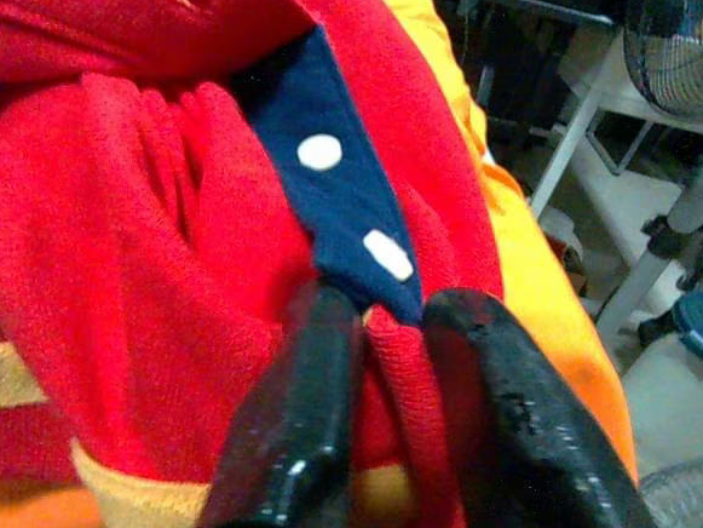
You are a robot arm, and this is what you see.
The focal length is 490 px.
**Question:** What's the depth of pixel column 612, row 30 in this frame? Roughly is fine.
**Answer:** Seen from the camera, pixel column 612, row 30 lies at a depth of 33 inches.

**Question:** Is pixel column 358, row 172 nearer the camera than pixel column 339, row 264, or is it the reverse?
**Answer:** Of pixel column 339, row 264 and pixel column 358, row 172, the one nearer the lens is pixel column 339, row 264.

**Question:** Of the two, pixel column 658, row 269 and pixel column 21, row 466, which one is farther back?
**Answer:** Of the pair pixel column 658, row 269 and pixel column 21, row 466, the one farther out is pixel column 658, row 269.

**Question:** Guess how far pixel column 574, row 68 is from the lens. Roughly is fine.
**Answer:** The distance between the lens and pixel column 574, row 68 is 37 inches.

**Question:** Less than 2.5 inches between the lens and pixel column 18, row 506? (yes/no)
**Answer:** no

